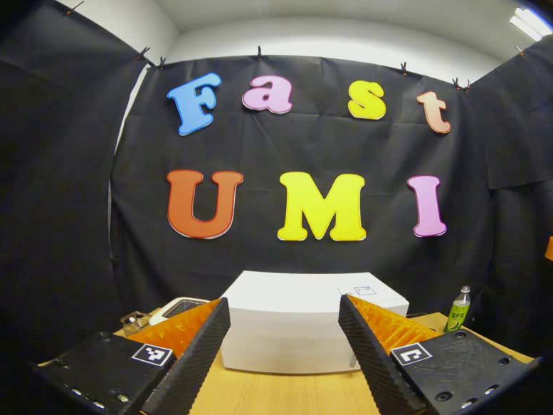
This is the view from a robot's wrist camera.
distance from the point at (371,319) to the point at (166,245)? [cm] roughly 83.9 centimeters
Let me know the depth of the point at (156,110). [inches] Estimated at 33.0 inches.
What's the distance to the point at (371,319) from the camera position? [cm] The point at (371,319) sits about 10.5 centimeters away.
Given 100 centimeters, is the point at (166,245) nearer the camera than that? Yes
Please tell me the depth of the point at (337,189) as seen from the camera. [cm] Somewhere near 82.7 centimeters.
